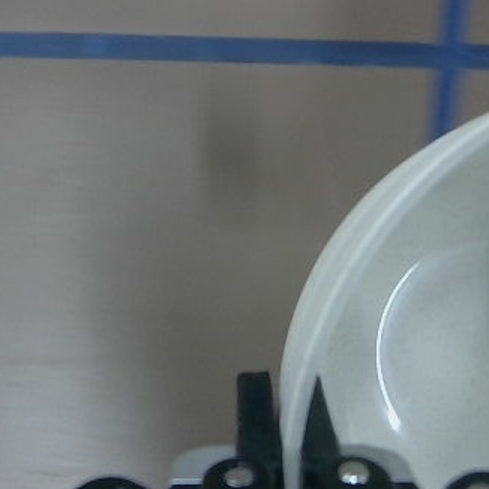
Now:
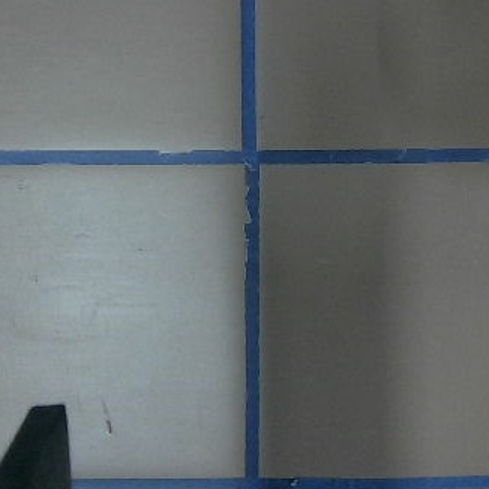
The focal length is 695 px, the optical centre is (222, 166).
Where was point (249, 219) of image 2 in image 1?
out of view
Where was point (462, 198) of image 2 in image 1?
out of view
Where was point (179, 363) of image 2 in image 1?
out of view
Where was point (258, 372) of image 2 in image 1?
out of view
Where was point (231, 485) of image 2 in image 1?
out of view
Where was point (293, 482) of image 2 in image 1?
out of view
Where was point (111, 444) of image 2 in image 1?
out of view
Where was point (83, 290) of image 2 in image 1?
out of view
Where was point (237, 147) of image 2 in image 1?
out of view
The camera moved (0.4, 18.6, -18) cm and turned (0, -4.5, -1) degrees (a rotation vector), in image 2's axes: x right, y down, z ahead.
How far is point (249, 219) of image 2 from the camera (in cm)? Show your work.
In image 1: out of view, so can't triangulate
Depth ≈ 48.5 cm
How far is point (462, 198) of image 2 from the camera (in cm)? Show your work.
In image 1: out of view, so can't triangulate
Depth ≈ 48.5 cm
